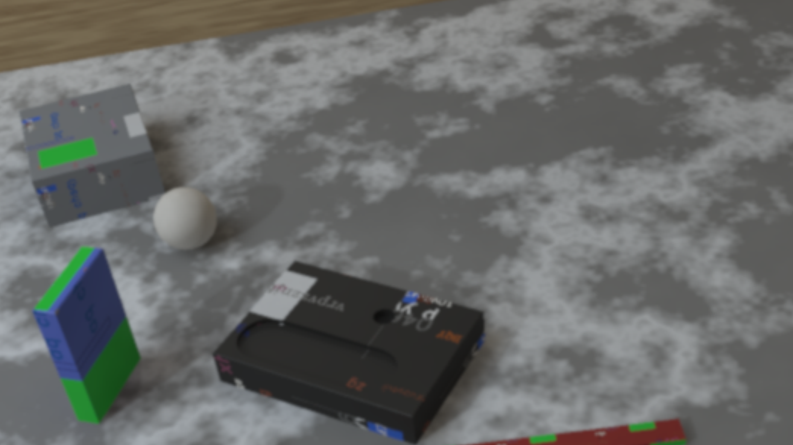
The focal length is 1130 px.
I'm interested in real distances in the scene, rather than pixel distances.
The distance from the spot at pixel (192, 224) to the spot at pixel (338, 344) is 15.8 centimetres.
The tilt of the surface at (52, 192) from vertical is 0°.
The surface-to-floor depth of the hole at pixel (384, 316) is 0.6 centimetres.
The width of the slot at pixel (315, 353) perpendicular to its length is 3.6 centimetres.
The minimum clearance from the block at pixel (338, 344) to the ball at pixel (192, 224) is 7.8 centimetres.
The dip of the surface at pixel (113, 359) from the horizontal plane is 90°.
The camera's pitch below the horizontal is 37°.
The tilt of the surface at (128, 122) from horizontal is 0°.
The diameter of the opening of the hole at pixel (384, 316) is 1.4 centimetres.
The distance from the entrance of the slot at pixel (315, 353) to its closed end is 0.3 centimetres.
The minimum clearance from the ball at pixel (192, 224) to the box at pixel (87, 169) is 4.3 centimetres.
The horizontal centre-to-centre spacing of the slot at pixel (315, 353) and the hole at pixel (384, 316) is 5.0 centimetres.
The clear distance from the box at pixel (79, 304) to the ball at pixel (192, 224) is 9.5 centimetres.
